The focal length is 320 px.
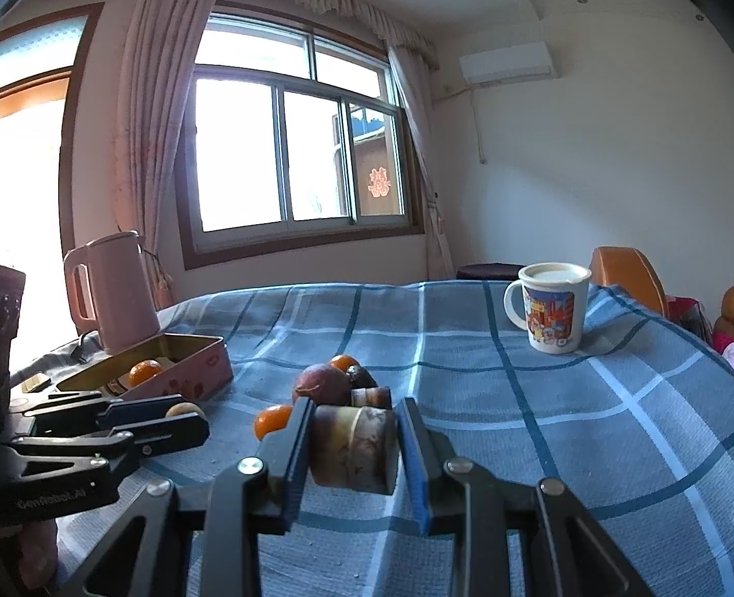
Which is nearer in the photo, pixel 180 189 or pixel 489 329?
pixel 489 329

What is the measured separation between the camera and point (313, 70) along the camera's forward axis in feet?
5.365

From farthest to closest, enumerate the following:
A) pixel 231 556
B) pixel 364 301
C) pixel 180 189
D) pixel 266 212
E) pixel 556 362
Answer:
pixel 266 212 > pixel 180 189 > pixel 364 301 > pixel 556 362 > pixel 231 556

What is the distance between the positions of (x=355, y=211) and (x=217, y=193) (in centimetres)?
94.8

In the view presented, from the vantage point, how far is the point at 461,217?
261.2 centimetres

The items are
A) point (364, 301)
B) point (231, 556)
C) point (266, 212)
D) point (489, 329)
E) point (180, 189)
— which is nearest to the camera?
point (231, 556)

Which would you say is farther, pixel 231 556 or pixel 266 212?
pixel 266 212

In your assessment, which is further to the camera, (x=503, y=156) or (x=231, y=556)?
(x=503, y=156)

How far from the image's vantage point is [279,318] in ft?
1.674

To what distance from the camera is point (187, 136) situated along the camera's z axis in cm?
111.7

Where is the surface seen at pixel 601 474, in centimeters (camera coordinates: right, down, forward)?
(15.9, 11.1, 13.8)

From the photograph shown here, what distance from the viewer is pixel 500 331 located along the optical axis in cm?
41.3

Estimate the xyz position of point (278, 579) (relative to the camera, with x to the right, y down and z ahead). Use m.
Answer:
(-0.042, 0.137, 0.102)

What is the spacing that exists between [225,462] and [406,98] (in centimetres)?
260.3

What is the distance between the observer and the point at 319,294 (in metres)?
0.531

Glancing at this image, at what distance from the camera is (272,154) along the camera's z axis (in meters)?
1.584

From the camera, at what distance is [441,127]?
8.177 feet

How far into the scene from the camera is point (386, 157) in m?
2.356

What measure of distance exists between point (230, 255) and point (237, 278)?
116 millimetres

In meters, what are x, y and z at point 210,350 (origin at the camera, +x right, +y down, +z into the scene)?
(-0.176, 0.056, 0.318)

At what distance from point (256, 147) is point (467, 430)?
1726 mm

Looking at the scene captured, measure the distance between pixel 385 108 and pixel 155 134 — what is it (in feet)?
5.897

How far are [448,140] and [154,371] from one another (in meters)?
2.830
